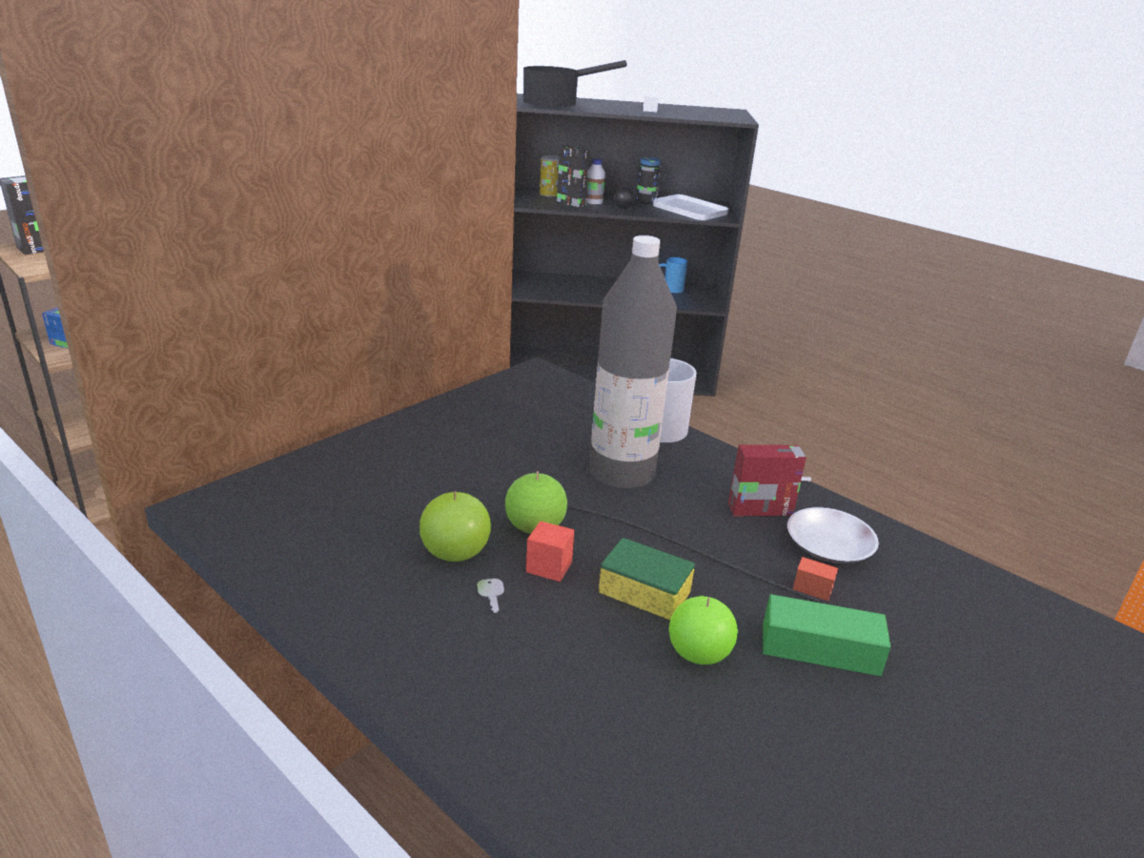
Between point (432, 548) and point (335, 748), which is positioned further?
point (335, 748)

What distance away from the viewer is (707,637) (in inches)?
31.31

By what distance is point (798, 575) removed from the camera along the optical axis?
0.926 meters

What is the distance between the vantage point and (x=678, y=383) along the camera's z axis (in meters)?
1.157

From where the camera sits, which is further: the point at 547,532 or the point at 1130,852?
the point at 547,532

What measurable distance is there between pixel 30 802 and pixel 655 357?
1.332 m

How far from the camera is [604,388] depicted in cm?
104.2

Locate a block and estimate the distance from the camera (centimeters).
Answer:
[815, 579], 91.8 centimeters

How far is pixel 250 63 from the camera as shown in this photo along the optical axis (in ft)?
3.184

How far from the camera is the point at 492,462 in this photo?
1.126 metres

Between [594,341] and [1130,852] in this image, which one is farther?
[594,341]

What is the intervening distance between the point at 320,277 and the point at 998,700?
935 millimetres

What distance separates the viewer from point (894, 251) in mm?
4626

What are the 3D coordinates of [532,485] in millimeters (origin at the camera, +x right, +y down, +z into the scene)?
(-45, 64, 967)

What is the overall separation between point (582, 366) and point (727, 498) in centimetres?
203.2

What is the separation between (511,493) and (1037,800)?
0.577 metres

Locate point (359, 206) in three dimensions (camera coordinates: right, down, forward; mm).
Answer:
(-285, -299, 1150)

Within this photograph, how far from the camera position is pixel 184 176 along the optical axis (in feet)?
3.162
